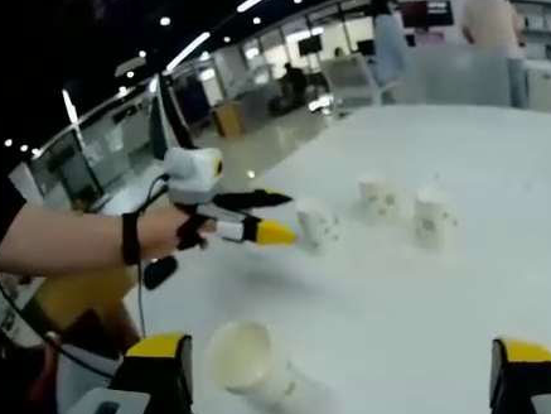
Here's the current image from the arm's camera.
What's the depth of pixel [452, 253] in this frame? -> 12.1 in.
The tipped cup @ [247, 361] and pixel [492, 105]: distance? -> 44.4 in.
In the actual world, pixel [269, 316] is how far from pixel [252, 53]? -> 241.5 in.
Range to the tipped cup @ [247, 361]? -> 8.0 in.
For pixel [492, 105] and pixel [269, 316], how much farther from the camera is the first? -> 14.8 in.
Determine whether pixel [499, 144] or pixel [420, 213] is closer to the camera. -> Pixel [420, 213].
